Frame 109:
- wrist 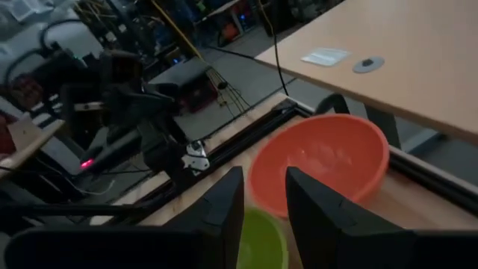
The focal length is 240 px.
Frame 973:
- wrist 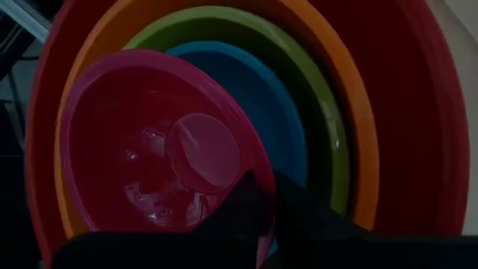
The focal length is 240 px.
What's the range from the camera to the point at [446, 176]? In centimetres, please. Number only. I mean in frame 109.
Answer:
34.2
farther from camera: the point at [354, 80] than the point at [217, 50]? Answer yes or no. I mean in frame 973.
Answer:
no
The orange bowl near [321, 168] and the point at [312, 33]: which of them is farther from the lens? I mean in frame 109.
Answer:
point at [312, 33]
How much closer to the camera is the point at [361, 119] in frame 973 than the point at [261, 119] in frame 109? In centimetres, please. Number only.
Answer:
61.0
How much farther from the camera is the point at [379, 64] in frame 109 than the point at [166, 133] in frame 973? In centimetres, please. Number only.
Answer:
45.6
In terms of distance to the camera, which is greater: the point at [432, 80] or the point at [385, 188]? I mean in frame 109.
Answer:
point at [432, 80]
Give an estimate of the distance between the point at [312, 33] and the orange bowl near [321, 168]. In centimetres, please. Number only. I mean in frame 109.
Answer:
82.2
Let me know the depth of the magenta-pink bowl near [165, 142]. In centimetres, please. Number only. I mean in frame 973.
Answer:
14.6
